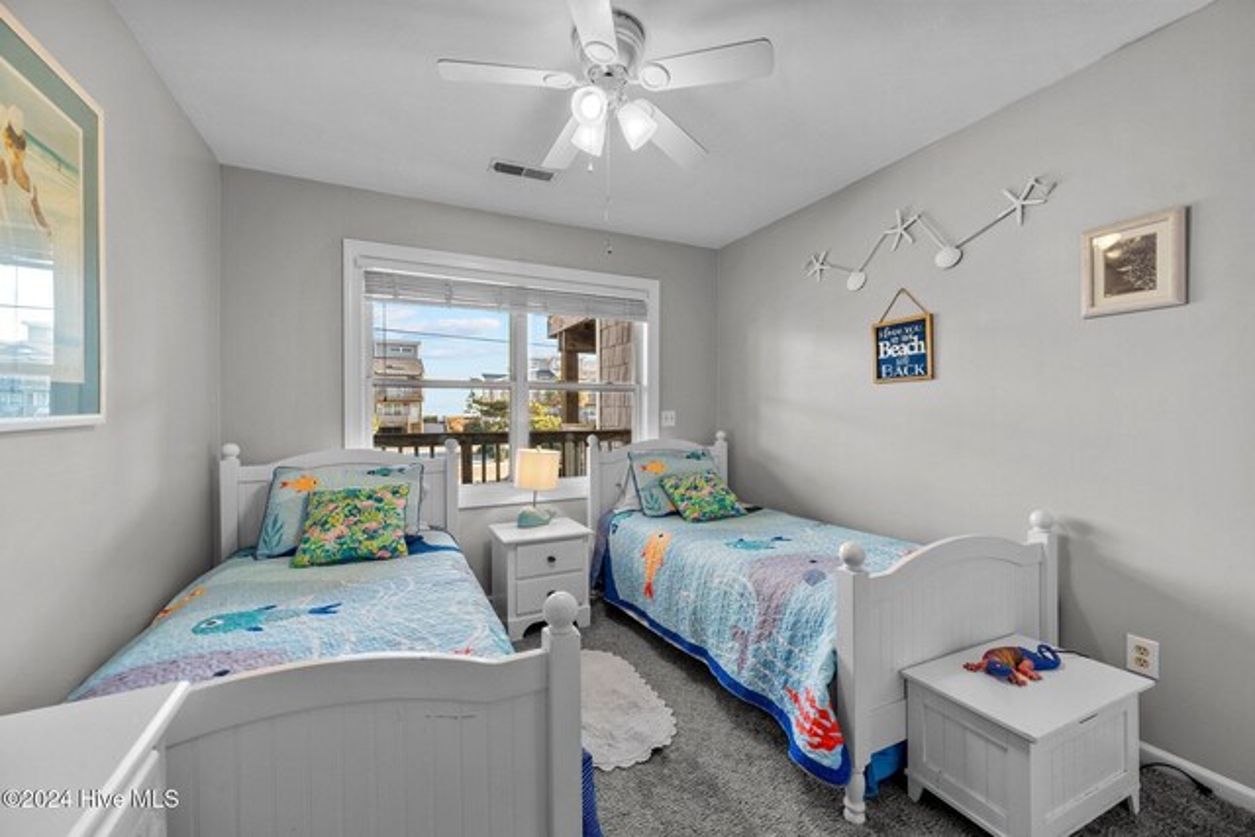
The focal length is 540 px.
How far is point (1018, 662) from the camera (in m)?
1.714
